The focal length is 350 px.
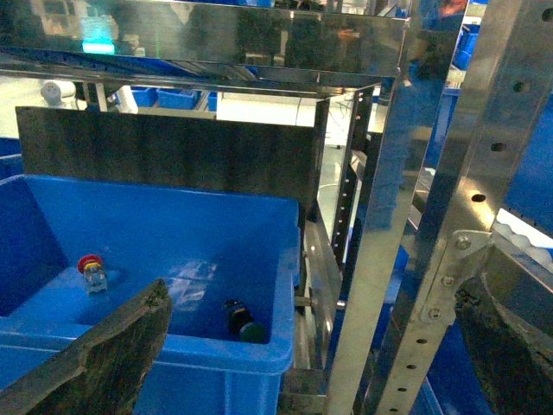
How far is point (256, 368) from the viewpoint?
0.235 m

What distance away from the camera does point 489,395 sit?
85 millimetres

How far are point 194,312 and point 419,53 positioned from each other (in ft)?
1.492

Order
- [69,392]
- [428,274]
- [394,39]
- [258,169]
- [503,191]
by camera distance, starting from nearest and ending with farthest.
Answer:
1. [69,392]
2. [394,39]
3. [503,191]
4. [428,274]
5. [258,169]

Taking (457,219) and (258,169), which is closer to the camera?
(457,219)

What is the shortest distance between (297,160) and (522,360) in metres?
0.478

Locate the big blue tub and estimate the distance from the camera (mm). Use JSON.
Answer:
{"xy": [216, 349], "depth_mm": 242}

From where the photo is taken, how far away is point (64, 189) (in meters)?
0.563

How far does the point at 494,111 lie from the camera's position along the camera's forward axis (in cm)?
27.0

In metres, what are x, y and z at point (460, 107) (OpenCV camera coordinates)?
(0.147, -0.089, 0.288)

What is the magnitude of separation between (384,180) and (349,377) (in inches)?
9.24

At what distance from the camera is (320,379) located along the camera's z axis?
0.428m

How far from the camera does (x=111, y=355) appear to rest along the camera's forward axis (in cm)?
7.1

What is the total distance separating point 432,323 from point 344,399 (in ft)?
0.438

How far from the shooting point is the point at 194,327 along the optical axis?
50.4cm

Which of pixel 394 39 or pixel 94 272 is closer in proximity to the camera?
pixel 394 39

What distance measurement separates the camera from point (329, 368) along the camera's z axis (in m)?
0.389

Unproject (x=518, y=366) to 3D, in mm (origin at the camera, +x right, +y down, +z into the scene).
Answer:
(51, 33, 76)
